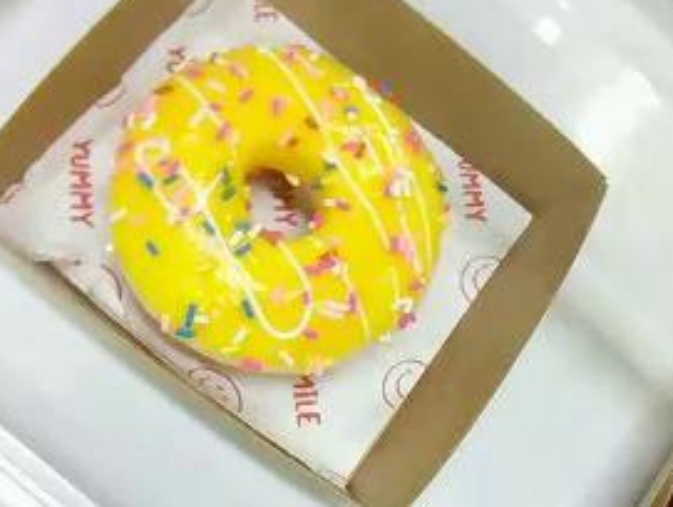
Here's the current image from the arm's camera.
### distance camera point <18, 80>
Roughly 257 millimeters.

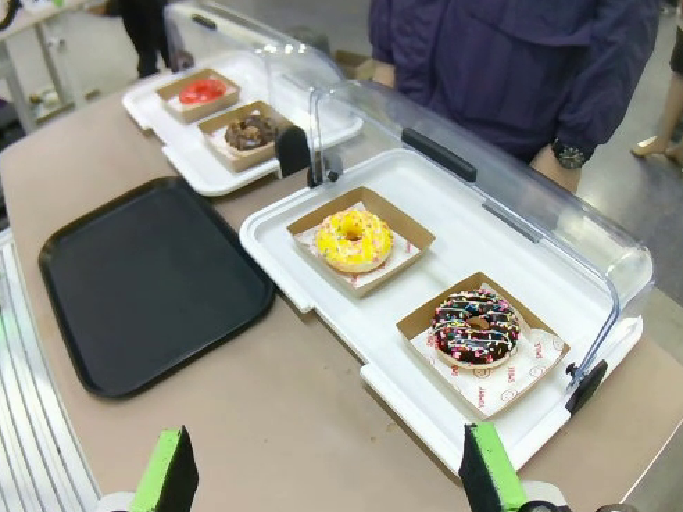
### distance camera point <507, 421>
Roughly 461 millimeters.

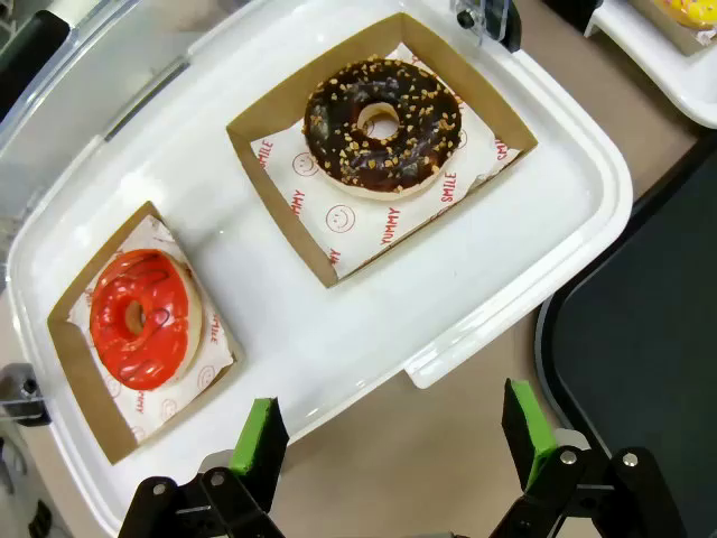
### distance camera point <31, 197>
Roughly 277 millimeters.

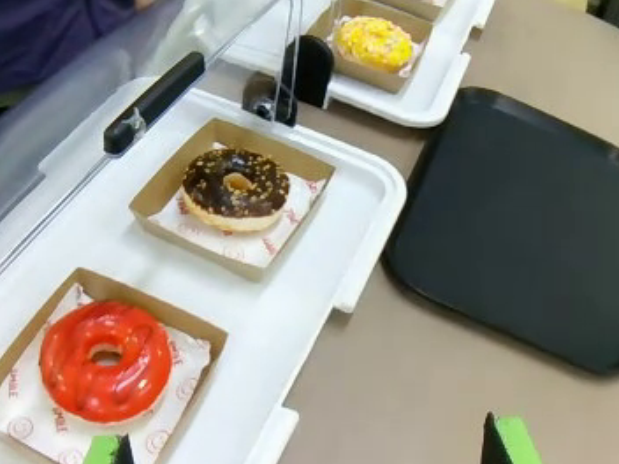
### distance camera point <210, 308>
Roughly 494 millimeters.

